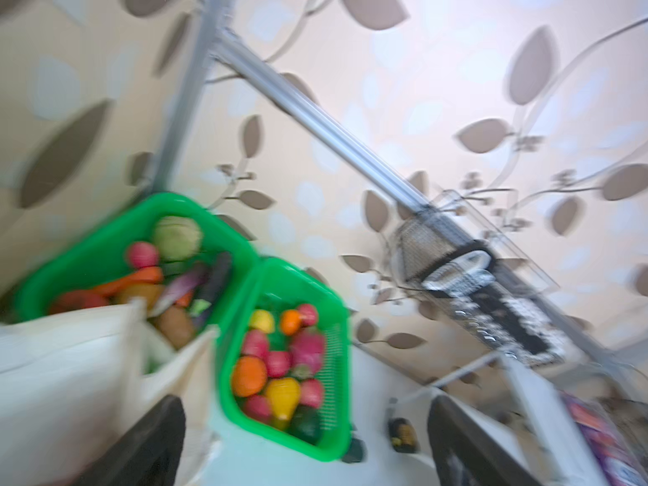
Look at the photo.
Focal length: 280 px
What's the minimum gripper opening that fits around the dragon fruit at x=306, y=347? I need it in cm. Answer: ~7.0 cm.
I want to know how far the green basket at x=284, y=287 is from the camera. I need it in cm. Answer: ~73.3 cm.
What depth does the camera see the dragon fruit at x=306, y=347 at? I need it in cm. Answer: ~60.9 cm.
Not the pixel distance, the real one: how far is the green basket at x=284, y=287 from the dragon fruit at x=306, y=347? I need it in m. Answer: ~0.173 m.
